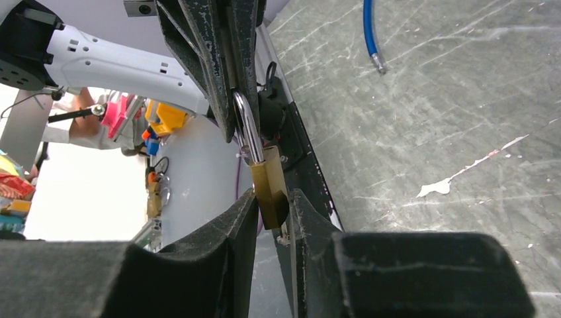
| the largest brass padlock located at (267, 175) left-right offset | Left by 0.002 m |
